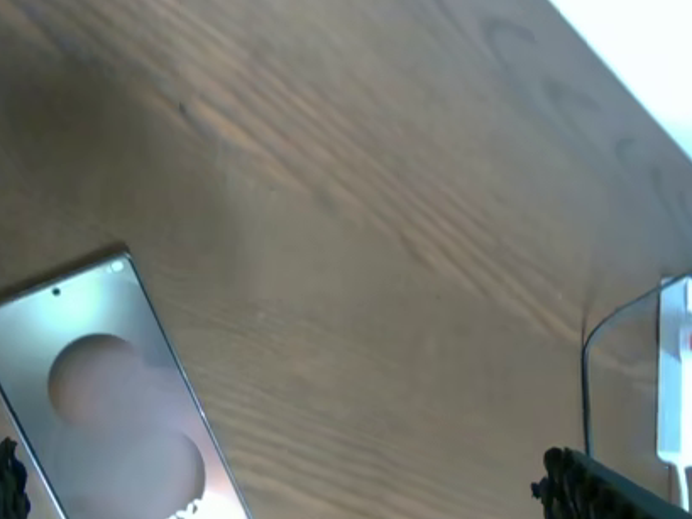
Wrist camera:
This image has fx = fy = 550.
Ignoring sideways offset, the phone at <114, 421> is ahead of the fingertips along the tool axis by 13.4 centimetres.
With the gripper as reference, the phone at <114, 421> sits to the left.
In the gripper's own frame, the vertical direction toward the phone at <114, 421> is down.
